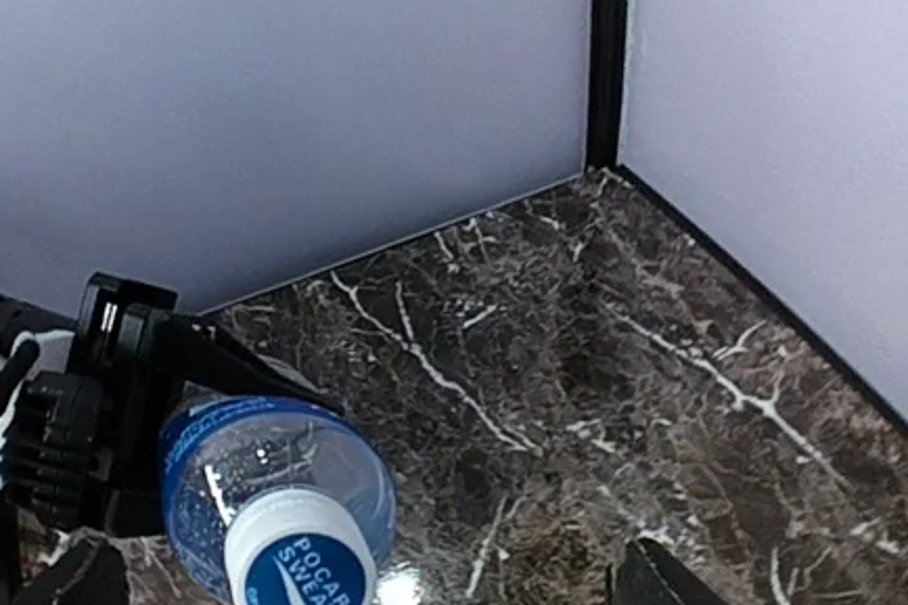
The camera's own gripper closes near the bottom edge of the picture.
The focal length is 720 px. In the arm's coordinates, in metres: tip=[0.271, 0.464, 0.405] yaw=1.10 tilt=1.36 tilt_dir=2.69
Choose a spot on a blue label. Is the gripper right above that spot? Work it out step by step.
Blue label: pixel (306, 585)
Going straight down, the gripper lands: below the picture
Error right in the picture ≈ -0.016 m
Error up in the picture ≈ 0.016 m
Picture right, in the arm's axes = (cos(yaw), sin(yaw)) = (cos(1.10), sin(1.10)) = (0.454, 0.891)
Picture up, in the arm's axes = (-sin(yaw), cos(yaw)) = (-0.891, 0.454)
Move = error right × picture right + error up × picture up = -0.016 × (0.454, 0.891) + 0.016 × (-0.891, 0.454) = (-0.022, -0.007) m
Target = tip + move = (0.271, 0.464) + (-0.022, -0.007) = (0.249, 0.457) m
Length of the move = √((-0.022)² + (-0.007)²) = 0.023 m
Lined up (within 0.02 m)? 0.023 ≥ 0.02, so no
